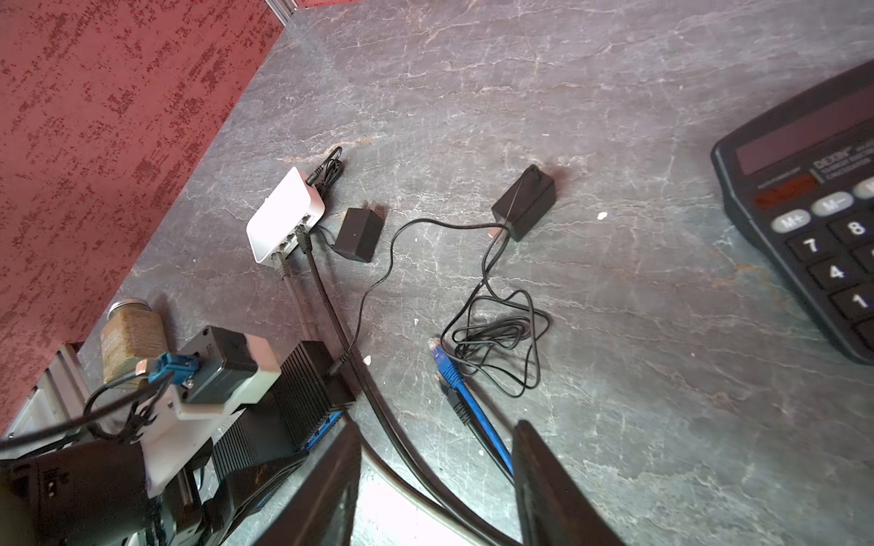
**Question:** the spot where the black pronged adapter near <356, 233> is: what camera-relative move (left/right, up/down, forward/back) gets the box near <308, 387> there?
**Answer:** right by 3.1 centimetres, up by 13.2 centimetres, forward by 4.7 centimetres

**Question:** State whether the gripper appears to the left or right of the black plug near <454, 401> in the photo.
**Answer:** left

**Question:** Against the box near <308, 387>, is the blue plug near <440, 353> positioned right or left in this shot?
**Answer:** right

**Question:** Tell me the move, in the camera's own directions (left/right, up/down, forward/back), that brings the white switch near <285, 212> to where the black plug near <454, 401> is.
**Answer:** right by 19.1 centimetres, down by 15.8 centimetres, back by 12.6 centimetres

